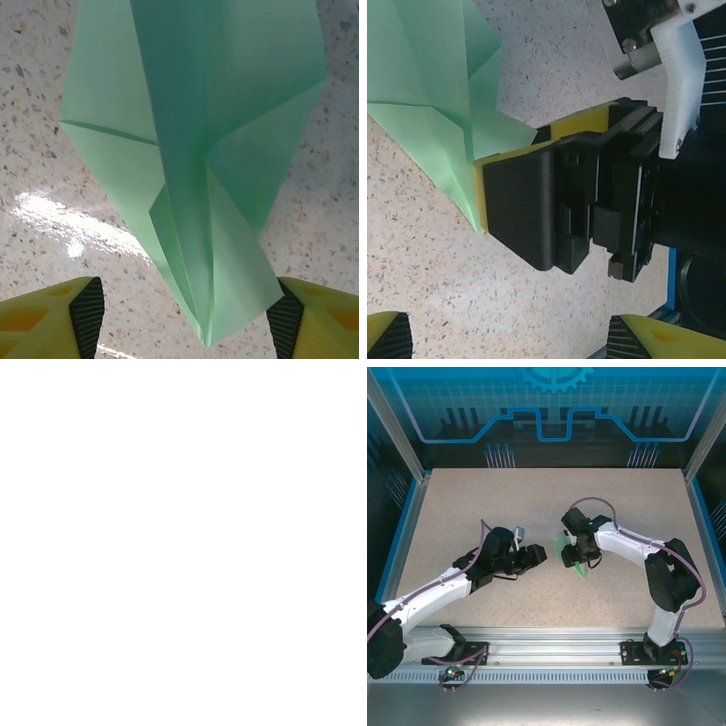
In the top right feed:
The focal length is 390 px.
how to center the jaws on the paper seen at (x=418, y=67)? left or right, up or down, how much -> Left: 2.3 in, then up: 1.1 in
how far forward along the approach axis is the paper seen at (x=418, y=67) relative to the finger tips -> ~7.5 in
